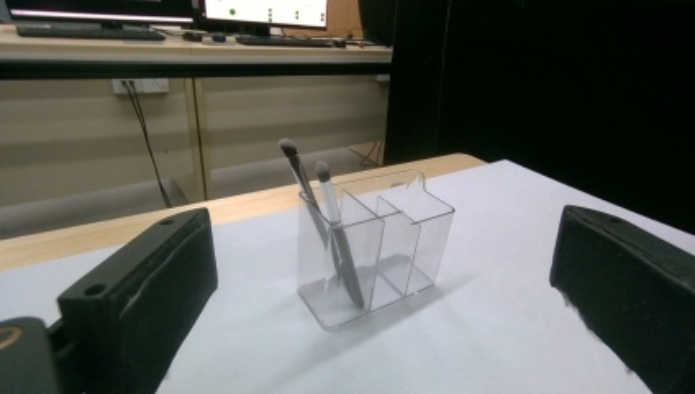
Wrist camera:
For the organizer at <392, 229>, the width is 13 centimetres.
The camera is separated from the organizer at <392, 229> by 27 centimetres.
